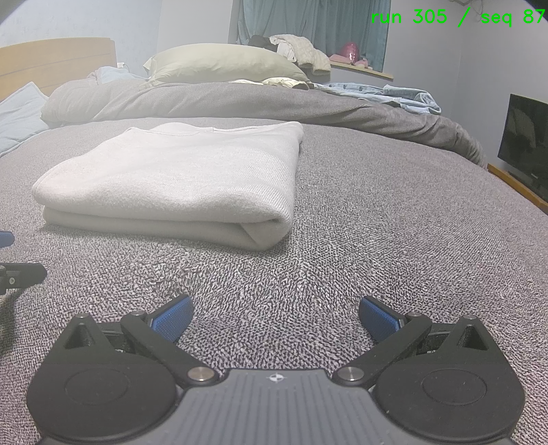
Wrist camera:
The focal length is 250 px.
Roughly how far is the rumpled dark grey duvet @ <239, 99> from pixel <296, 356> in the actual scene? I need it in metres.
approximately 0.679 metres
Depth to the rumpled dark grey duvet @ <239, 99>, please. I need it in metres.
approximately 0.623 metres
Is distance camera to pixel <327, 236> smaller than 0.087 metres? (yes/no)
no
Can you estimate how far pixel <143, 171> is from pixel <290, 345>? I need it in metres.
approximately 0.170 metres
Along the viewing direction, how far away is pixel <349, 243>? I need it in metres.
approximately 0.191 metres
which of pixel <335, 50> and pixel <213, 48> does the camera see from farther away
pixel <335, 50>
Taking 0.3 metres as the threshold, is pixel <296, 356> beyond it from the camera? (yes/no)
no
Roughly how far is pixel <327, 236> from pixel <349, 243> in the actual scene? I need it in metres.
approximately 0.018 metres
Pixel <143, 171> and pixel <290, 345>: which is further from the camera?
pixel <143, 171>
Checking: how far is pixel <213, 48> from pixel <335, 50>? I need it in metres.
approximately 2.183 metres
